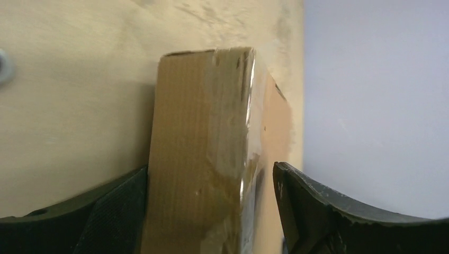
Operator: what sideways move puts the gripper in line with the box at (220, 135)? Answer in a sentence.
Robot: Taken left-right from the claw, the box is located 0.4 cm to the right.
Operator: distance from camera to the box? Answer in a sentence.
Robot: Seen from the camera, the box lies at a depth of 11.8 cm.
